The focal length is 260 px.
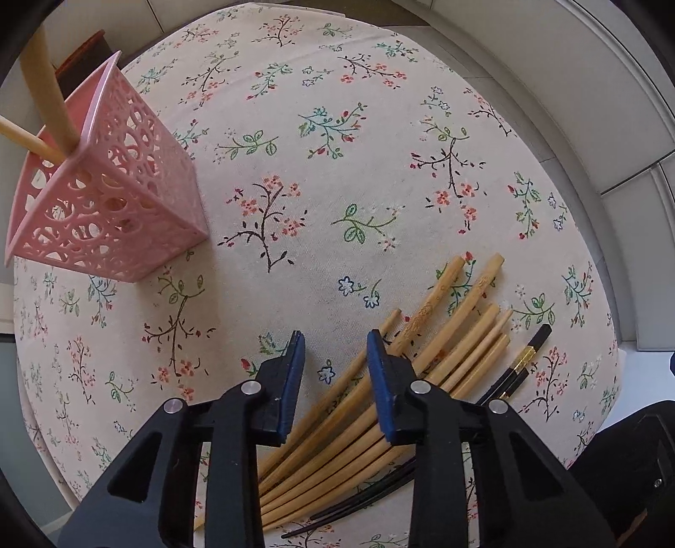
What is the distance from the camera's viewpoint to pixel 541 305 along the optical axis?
134mm

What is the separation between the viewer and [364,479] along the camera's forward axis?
0.11 meters

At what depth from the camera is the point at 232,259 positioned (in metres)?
0.14

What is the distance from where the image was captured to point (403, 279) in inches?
5.36

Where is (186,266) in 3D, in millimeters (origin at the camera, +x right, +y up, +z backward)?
(-90, 6, -137)

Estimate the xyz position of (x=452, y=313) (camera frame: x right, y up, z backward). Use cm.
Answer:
(6.3, -2.1, -13.3)

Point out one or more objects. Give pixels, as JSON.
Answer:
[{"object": "pink perforated holder", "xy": [110, 202]}]

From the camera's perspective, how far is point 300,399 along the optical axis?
0.13 m

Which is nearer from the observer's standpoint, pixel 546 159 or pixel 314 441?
pixel 314 441

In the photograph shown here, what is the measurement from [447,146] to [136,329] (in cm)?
24.1

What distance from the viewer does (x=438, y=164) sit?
0.15m

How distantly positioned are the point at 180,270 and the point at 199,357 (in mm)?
53

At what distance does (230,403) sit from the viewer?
0.07m

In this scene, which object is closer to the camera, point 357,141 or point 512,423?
point 512,423

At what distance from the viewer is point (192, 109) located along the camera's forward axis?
15.5 centimetres

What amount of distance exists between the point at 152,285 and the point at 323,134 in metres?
0.15

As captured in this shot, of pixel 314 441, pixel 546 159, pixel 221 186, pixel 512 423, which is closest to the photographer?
pixel 512 423
